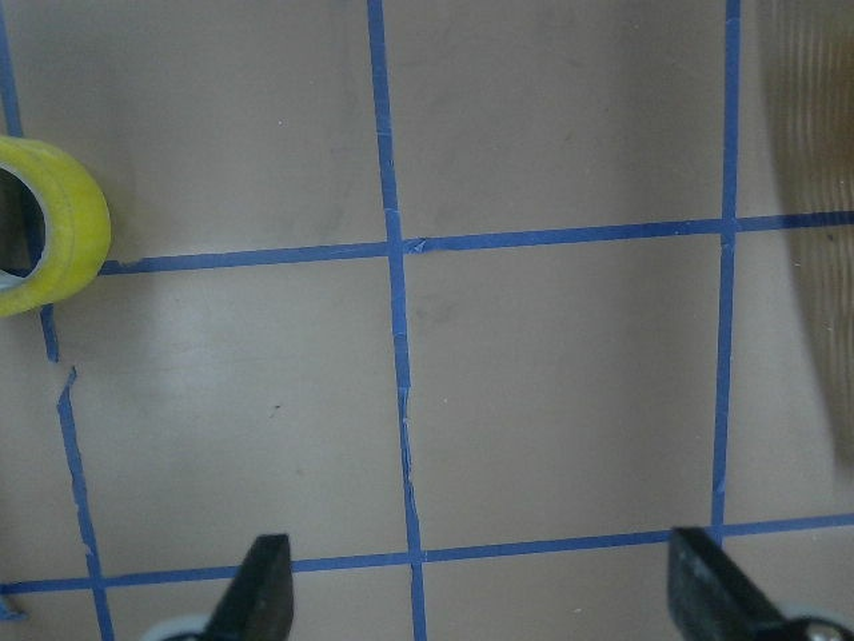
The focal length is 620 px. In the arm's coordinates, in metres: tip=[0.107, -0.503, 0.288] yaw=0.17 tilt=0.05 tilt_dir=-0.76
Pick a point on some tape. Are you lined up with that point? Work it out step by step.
Tape: at (63, 227)
Going straight down, the gripper lands at: (434, 347)
Gap right in the image ≈ -0.225 m
Gap up in the image ≈ 0.089 m
Image right, in the arm's axes = (cos(yaw), sin(yaw)) = (cos(0.17), sin(0.17)) = (0.986, 0.169)
Image up, in the arm's axes = (-sin(yaw), cos(yaw)) = (-0.169, 0.986)
Move = gap right × image right + gap up × image up = -0.225 × (0.986, 0.169) + 0.089 × (-0.169, 0.986) = (-0.237, 0.050) m
Goal = tip + move = (0.107, -0.503) + (-0.237, 0.050) = (-0.130, -0.453) m
Length of the move = √((-0.237)² + 0.050²) = 0.242 m
Lined up (within 0.02 m)? 0.242 ≥ 0.02, so no
